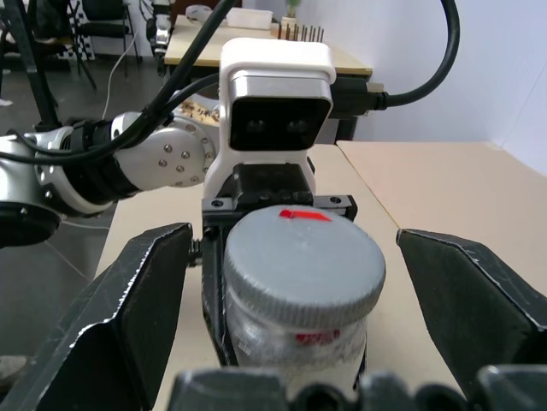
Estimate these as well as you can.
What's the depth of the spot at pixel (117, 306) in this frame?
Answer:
About 5.9 cm from the camera.
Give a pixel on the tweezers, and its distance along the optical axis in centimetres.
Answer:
This photo doesn't show any tweezers.
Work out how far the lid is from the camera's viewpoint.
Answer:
I'd say 9.1 cm.
